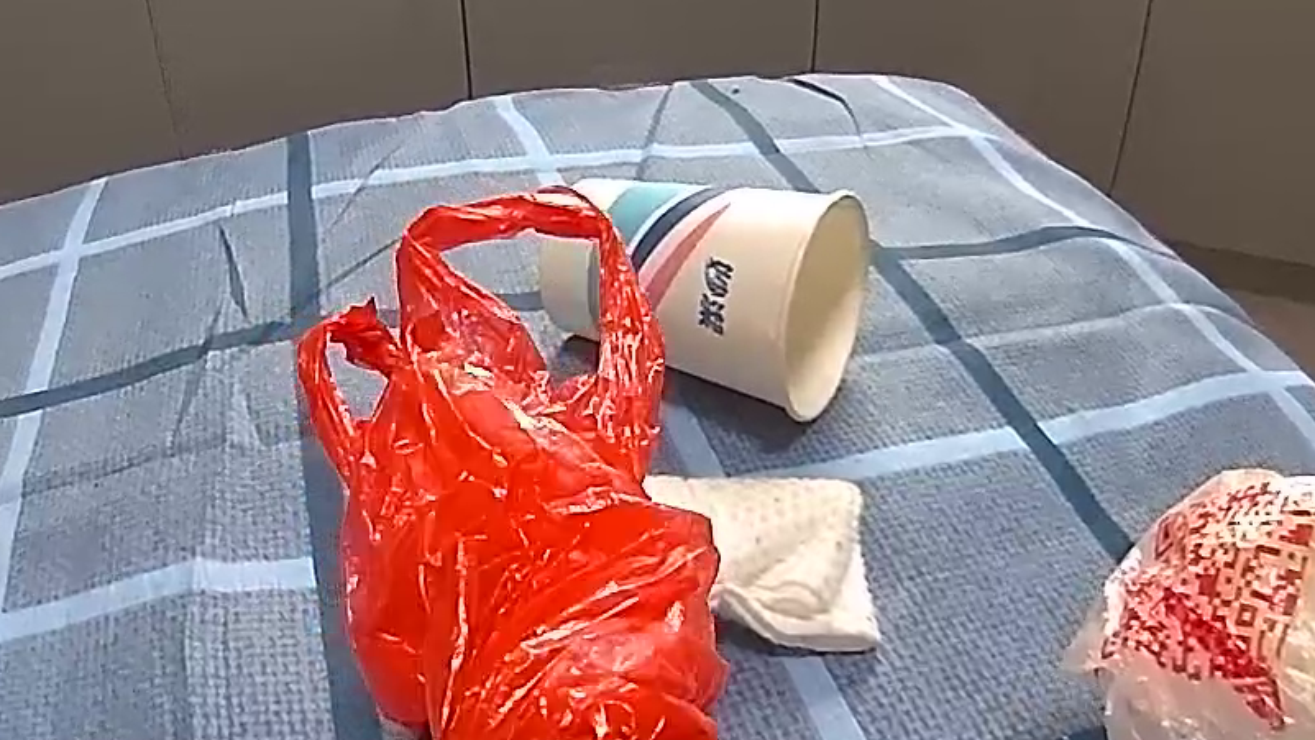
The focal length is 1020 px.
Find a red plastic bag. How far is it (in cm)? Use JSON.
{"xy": [524, 599], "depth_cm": 11.4}
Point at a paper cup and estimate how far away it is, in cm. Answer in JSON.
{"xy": [752, 281], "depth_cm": 26.2}
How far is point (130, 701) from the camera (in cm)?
23.0
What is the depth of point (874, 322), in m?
0.33
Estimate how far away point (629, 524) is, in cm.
12.3
